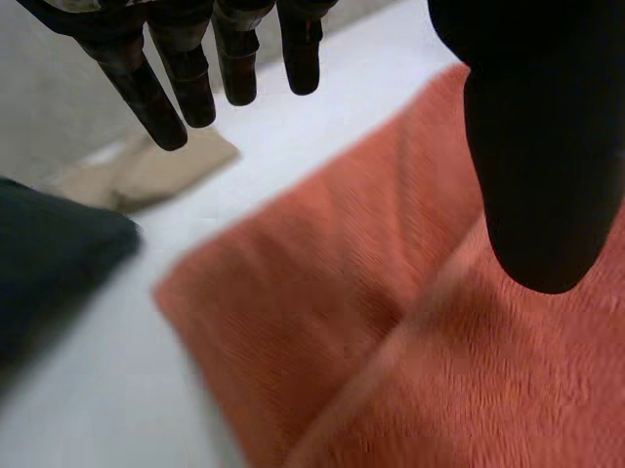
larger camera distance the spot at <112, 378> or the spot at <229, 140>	The spot at <229, 140>
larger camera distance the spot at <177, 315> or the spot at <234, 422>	The spot at <177, 315>
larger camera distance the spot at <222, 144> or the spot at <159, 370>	The spot at <222, 144>
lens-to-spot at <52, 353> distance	0.22 m
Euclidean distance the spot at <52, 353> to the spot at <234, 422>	0.13 m
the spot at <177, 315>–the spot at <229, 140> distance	0.23 m
